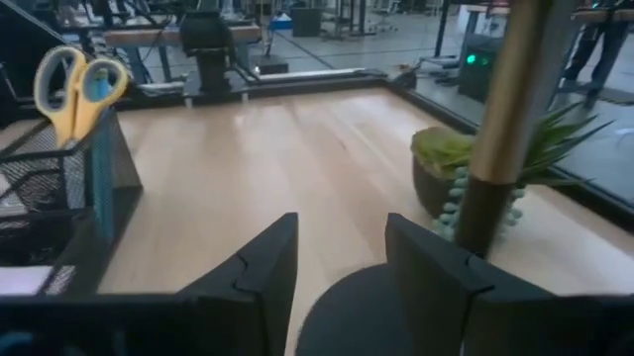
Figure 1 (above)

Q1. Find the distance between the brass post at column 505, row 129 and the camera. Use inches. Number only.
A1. 3.9

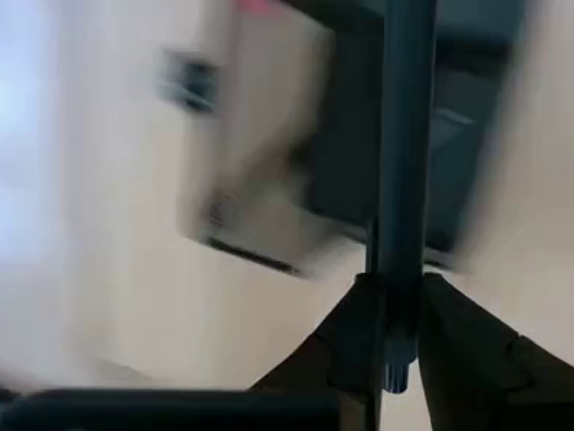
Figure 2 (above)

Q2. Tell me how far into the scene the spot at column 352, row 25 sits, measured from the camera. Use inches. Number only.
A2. 10.1

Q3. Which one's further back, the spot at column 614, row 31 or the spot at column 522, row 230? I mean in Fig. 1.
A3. spot at column 614, row 31

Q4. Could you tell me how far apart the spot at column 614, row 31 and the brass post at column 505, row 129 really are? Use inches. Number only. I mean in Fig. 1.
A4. 155.1

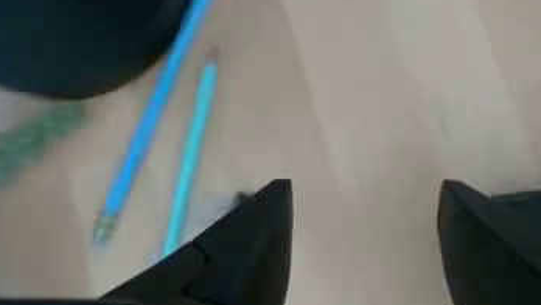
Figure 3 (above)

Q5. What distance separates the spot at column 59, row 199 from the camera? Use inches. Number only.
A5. 11.3

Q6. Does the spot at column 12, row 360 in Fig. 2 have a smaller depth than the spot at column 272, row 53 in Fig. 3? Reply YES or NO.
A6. NO.

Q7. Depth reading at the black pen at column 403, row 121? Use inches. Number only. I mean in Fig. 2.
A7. 3.3

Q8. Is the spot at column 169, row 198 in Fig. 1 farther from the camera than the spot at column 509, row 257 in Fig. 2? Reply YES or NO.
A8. YES.

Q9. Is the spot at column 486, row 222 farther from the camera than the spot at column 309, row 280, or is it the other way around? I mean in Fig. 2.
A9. spot at column 309, row 280

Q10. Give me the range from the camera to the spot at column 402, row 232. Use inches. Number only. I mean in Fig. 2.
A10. 3.5

